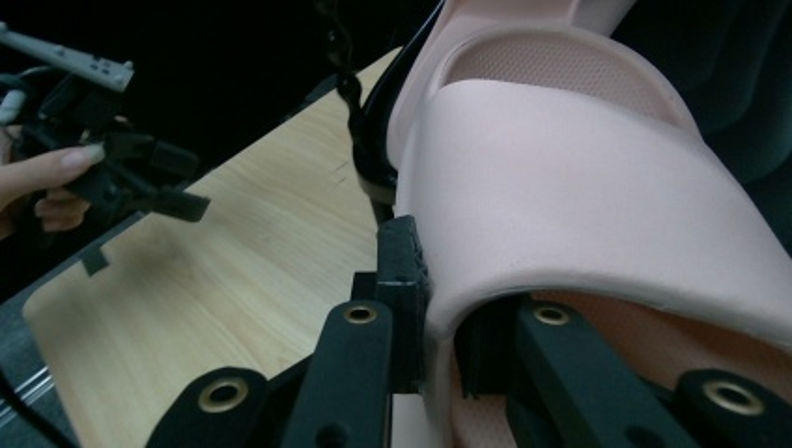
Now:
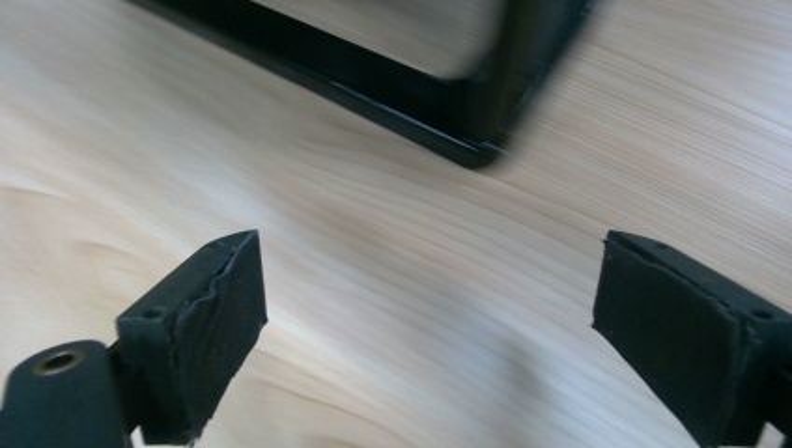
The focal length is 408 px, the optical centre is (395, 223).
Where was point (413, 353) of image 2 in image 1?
out of view
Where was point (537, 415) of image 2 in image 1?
out of view
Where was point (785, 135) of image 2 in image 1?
out of view
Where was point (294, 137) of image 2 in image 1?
hidden
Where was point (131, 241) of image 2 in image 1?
out of view
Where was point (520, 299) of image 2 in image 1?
out of view
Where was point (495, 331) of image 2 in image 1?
out of view
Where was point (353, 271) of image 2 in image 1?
out of view
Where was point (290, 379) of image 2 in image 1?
out of view
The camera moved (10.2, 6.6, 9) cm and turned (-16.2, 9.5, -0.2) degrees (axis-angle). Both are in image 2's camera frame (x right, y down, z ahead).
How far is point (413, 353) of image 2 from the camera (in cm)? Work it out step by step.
Match in image 1: out of view, so can't triangulate
Depth by eye ~ 13.9 cm
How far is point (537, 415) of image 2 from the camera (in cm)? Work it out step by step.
Match in image 1: out of view, so can't triangulate
Depth by eye ~ 12.8 cm
